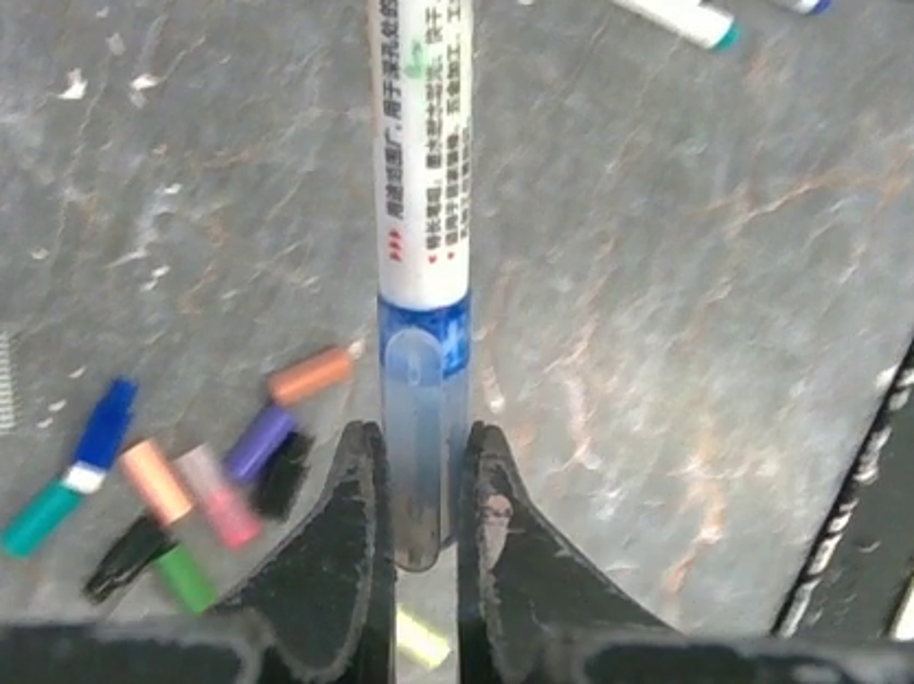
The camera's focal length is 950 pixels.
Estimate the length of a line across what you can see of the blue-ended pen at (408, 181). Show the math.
Actual size ≈ 1.1 cm
Endpoints: (375, 183), (469, 179)
Apparent size = sqrt((469 - 375)^2 + (183 - 179)^2) = 94 px
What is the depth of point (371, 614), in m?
0.08
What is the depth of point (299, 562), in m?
0.09
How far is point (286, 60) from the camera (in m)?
0.37
